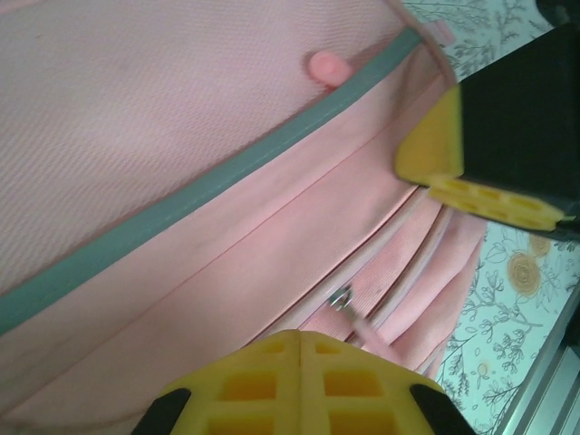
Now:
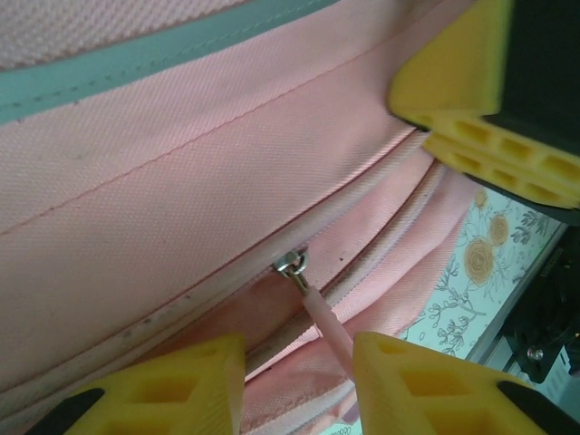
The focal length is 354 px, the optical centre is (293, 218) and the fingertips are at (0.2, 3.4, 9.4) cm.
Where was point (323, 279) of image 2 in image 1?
[367, 307]
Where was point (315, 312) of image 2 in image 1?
[362, 334]
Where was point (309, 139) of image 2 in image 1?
[341, 208]
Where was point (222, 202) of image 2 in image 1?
[287, 261]
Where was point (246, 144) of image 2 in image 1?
[297, 219]
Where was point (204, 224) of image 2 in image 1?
[278, 277]
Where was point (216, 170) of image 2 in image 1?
[280, 240]
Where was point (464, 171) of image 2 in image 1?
[467, 211]
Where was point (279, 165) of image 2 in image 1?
[322, 230]
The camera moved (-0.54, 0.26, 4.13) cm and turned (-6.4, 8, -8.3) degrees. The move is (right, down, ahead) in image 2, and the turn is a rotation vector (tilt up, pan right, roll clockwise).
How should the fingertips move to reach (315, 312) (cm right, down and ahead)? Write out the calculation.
In image 1: (362, 334)
Lens distortion: small, but the point shifts too little to triangulate reliably
Estimated depth ≈ 10.3 cm
Right of the camera = (x − centre x) × depth / focal length = (315 − 293) × 10.3 / 354 = 0.6 cm
Down from the camera = (y − centre y) × depth / focal length = (312 − 218) × 10.3 / 354 = 2.7 cm
From the fingertips = (right, down, depth) − fingertips = (0.6, 2.7, 10.3) − (0.2, 3.4, 9.4) = (0.4, -0.7, 0.9) cm
Between the fingers? maybe
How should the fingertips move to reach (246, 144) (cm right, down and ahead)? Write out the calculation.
In image 1: (297, 219)
Lens distortion: small
Corrected for the turn = (297, 219) rotated by (6.4, -8, 8.3) degrees = (250, 176)
Parallax in y = 176 − 144 = 32 px
Pixels from centre = 176 − 218 = -42 px
Depth = (focal length × move down − pixels from centre × move ahead) / parallax = (354 × 0.26 − (-42) × 4.13) / 32 = (92.04 − (-173.46)) / 32 = 265.5 / 32 = 8.3 cm
Right of the camera = (x − centre x) × depth / focal length = (246 − 293) × 8.3 / 354 = -1.1 cm
Down from the camera = (y − centre y) × depth / focal length = (144 − 218) × 8.3 / 354 = -1.7 cm
From the fingertips = (right, down, depth) − fingertips = (-1.1, -1.7, 8.3) − (0.2, 3.4, 9.4) = (-1.3, -5.1, -1.1) cm
Between the fingers? no
